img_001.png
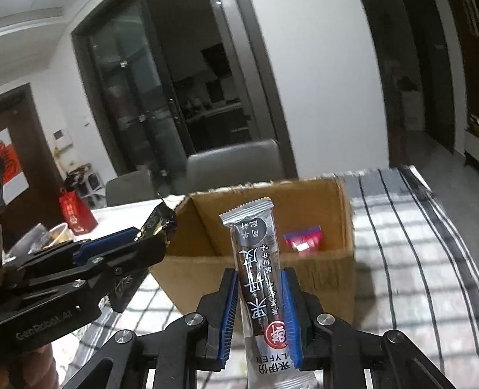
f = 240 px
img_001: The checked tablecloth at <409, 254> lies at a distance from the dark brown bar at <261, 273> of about 33 cm.
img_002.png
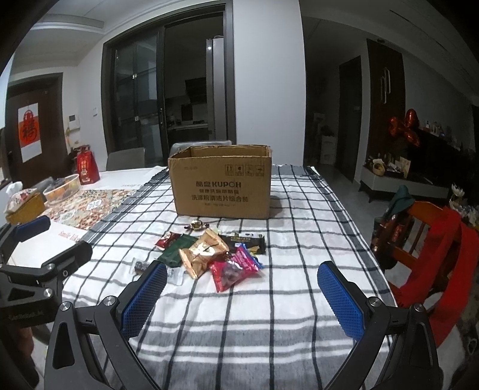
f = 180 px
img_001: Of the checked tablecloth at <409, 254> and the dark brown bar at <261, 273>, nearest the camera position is the dark brown bar.
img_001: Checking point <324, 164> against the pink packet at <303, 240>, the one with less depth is the pink packet at <303, 240>.
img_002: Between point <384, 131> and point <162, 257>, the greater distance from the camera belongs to point <384, 131>.
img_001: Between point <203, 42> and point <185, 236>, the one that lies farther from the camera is point <203, 42>.
